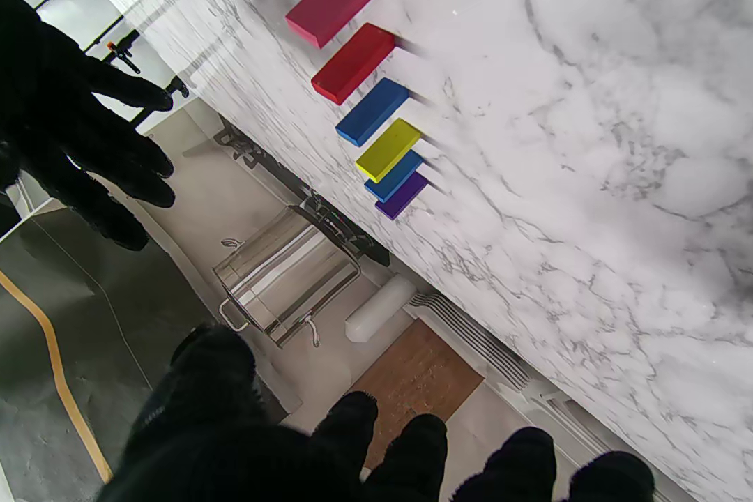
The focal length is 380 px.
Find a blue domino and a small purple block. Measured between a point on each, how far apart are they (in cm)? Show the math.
Blue domino: at (380, 103), depth ≈ 22.6 cm
Small purple block: at (392, 208), depth ≈ 30.4 cm
Gap across the image ≈ 5.1 cm
Depth gap = 30.4 - 22.6 = 7.8 cm
Straight-line distance = √(gap across the image² + depth gap²) = √(5.1² + 7.8²) = 9.3 cm
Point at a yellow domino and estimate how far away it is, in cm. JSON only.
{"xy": [398, 138], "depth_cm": 25.7}
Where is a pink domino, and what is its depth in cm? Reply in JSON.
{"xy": [321, 25], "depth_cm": 15.3}
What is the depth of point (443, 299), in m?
0.749
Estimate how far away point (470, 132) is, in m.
0.210
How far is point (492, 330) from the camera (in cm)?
63.6
